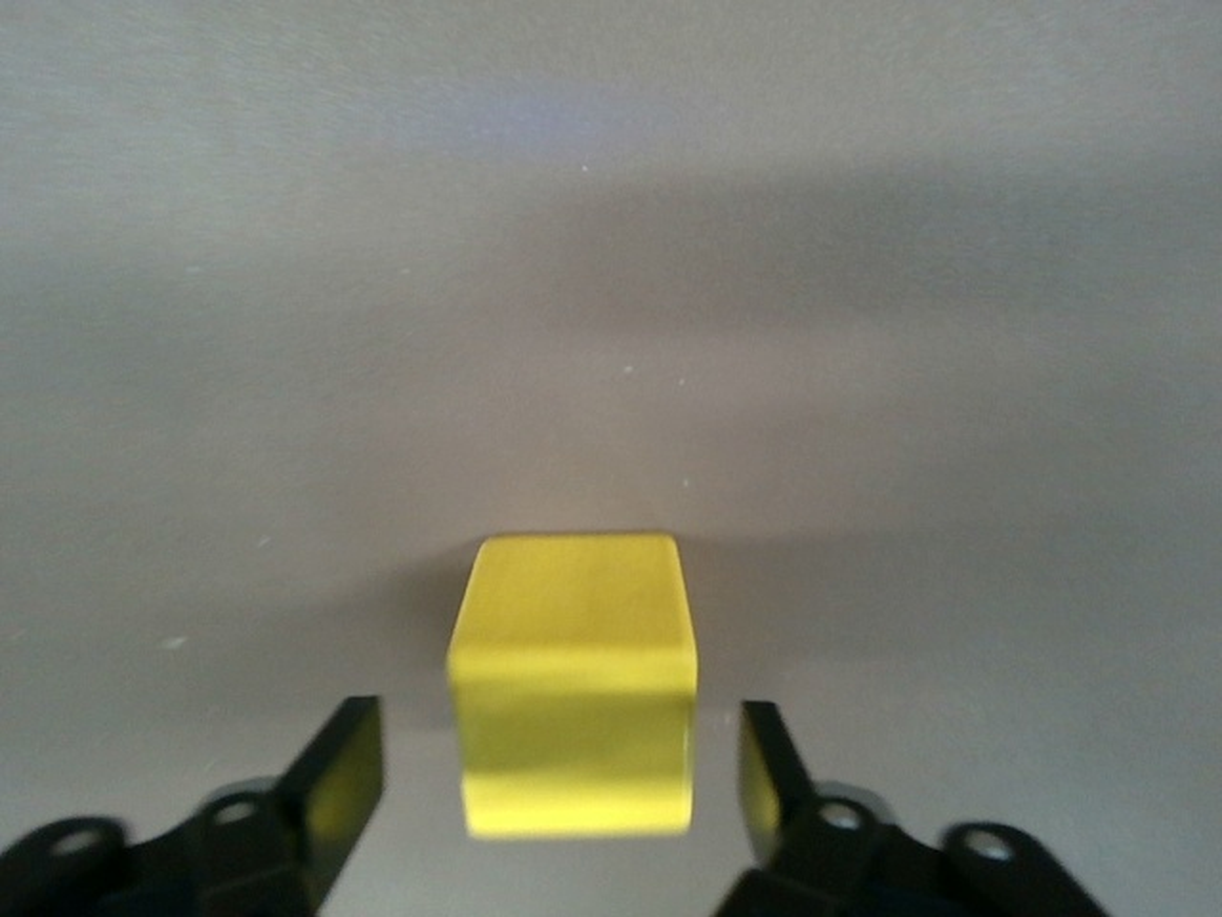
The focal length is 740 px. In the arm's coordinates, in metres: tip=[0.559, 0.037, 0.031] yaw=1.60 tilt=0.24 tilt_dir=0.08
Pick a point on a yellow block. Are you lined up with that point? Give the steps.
Yellow block: at (569, 663)
Where the gripper would land: (567, 730)
Error right in the picture ≈ 0.002 m
Error up in the picture ≈ 0.024 m
Picture right, in the arm's axes = (cos(yaw), sin(yaw)) = (cos(1.60), sin(1.60)) = (-0.029, 1.000)
Picture up, in the arm's axes = (-sin(yaw), cos(yaw)) = (-1.000, -0.029)
Move = error right × picture right + error up × picture up = 0.002 × (-0.029, 1.000) + 0.024 × (-1.000, -0.029) = (-0.024, 0.001) m
New position = tip + move = (0.559, 0.037) + (-0.024, 0.001) = (0.535, 0.038) m
Distance to move = √((-0.024)² + 0.001²) = 0.024 m
Lined up (within 0.02 m)? 0.024 ≥ 0.02, so no
